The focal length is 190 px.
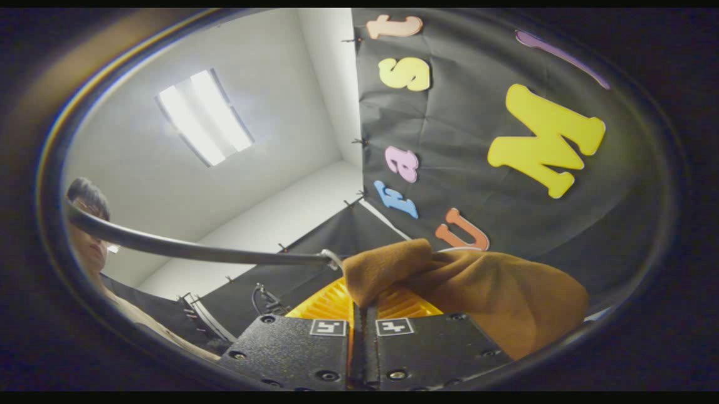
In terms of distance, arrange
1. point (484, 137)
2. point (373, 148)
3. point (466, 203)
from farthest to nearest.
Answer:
point (373, 148) → point (466, 203) → point (484, 137)

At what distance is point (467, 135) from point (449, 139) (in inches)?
3.15

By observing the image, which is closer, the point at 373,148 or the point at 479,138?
the point at 479,138

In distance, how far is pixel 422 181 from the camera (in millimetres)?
765

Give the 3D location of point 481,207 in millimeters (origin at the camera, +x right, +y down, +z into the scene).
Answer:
(445, 12, 583)

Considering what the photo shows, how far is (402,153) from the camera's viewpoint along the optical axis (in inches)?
30.27

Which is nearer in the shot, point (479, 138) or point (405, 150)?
point (479, 138)

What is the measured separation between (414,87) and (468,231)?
2.142 ft

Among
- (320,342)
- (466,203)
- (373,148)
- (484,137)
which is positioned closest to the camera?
(320,342)

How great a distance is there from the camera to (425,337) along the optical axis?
0.168ft

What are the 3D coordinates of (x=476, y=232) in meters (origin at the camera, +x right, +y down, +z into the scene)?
(0.467, 0.130, 0.637)

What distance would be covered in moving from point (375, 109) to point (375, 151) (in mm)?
249

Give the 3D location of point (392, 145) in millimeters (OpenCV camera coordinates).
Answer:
(144, -282, 791)

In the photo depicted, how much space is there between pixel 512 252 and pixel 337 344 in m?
0.785

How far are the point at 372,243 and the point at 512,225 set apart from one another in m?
0.900

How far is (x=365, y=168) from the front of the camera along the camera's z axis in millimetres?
1021

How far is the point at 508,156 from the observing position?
404mm

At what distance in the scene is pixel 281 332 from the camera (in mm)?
53

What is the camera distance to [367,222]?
1.192 metres

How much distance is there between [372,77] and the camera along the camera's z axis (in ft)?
2.005

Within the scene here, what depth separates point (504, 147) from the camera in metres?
0.396

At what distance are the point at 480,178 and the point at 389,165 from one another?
1.423 feet

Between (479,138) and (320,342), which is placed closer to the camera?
(320,342)
